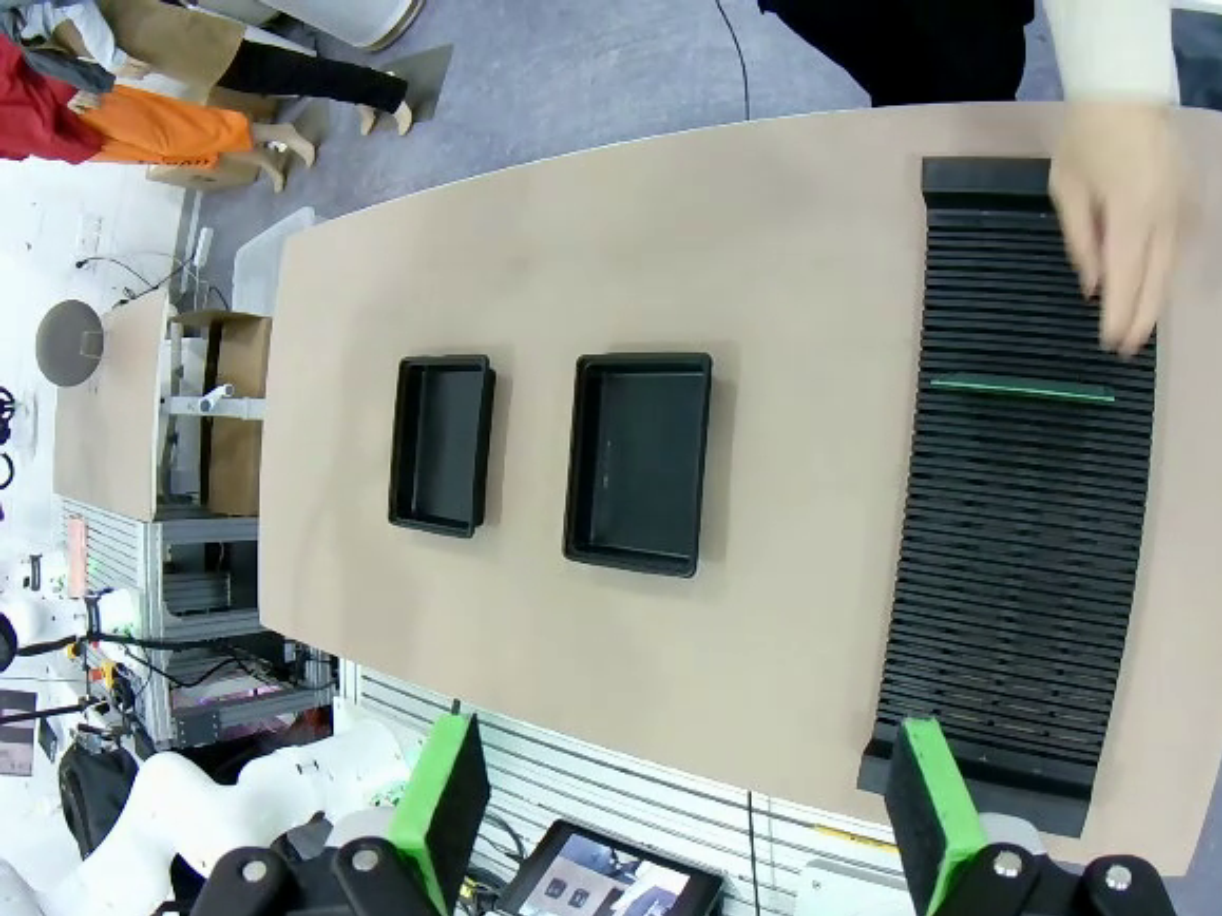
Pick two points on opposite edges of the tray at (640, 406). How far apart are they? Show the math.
Actual size: about 19.0 cm
Edges: (629, 568), (645, 353)
Apparent size = sqrt((645 - 629)^2 + (568 - 353)^2) = 216 px
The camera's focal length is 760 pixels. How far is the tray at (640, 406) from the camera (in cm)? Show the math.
Depth = focal length * actual size / apparent size = 760 * 19.0 / 216 = 66.9 cm
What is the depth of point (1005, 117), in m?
0.501
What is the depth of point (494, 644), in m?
0.786
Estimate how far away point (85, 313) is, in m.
1.661
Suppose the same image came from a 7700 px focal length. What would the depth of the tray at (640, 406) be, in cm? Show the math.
Depth = focal length * actual size / apparent size = 7700 * 19.0 / 216 = 677.3 cm
